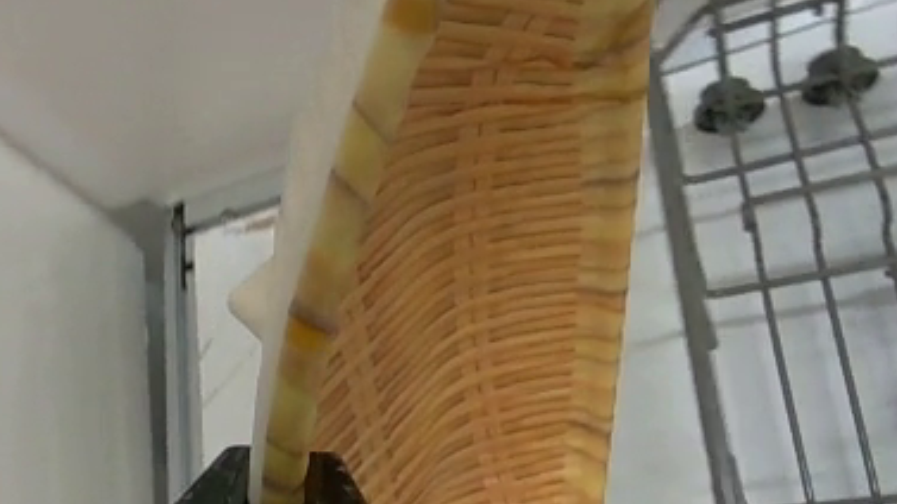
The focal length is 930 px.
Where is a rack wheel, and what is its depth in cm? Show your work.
Position in the image: (731, 105)
Edge pixels: (698, 104), (764, 104)
Size in the image = 764 - 698 = 66 px
Real size ≈ 3.3 cm
Distance from the camera = focal length × real size / size in the image = 930 × 3.3 / 66 = 46.5 cm
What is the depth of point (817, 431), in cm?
44.8
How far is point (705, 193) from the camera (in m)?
0.507
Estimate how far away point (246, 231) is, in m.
0.638
